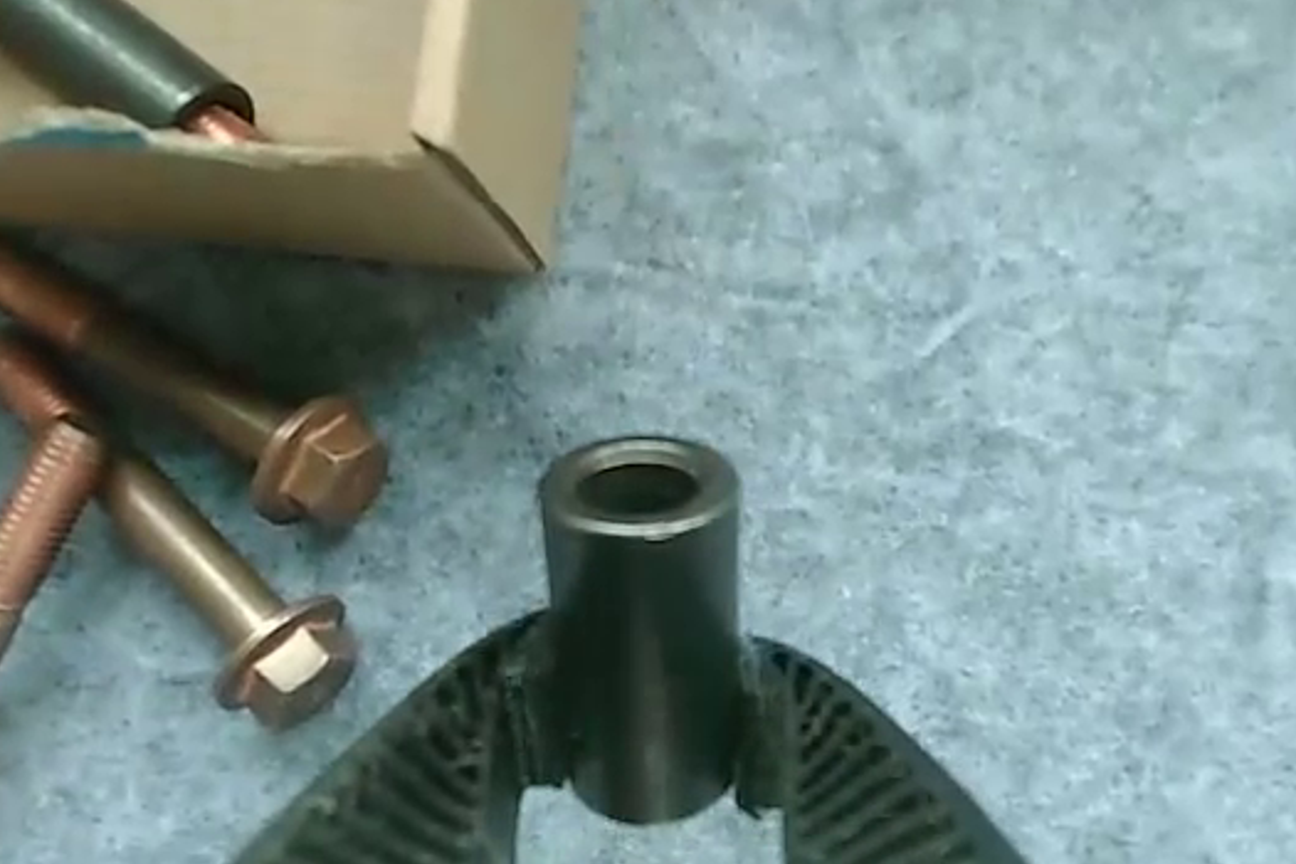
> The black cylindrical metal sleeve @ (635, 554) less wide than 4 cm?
yes
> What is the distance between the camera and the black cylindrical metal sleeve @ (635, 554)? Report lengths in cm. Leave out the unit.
10.1
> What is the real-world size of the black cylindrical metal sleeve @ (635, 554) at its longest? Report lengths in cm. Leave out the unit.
4.0
